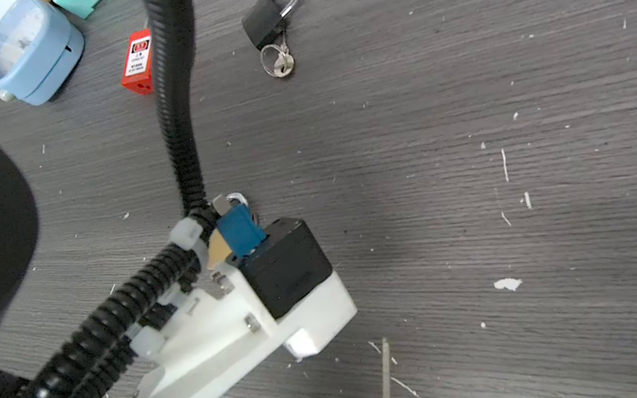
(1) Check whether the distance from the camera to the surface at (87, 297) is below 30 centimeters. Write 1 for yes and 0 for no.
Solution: 0
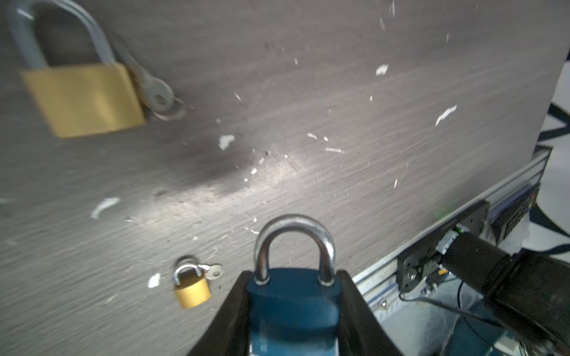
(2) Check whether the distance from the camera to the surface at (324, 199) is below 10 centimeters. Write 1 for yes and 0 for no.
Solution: 0
